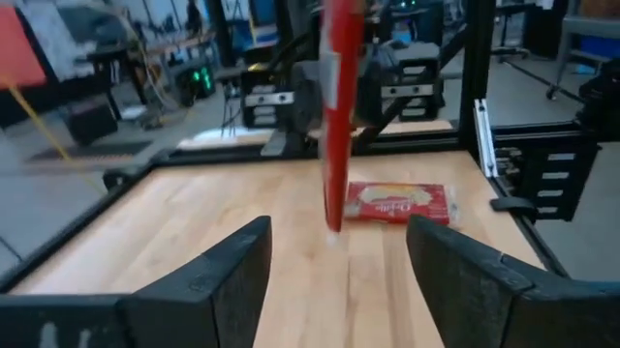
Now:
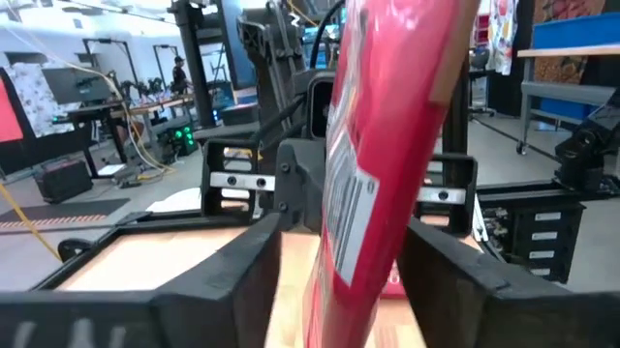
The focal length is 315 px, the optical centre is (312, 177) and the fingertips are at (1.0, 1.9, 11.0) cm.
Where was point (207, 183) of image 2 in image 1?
[243, 104]
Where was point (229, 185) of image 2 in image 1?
[259, 103]
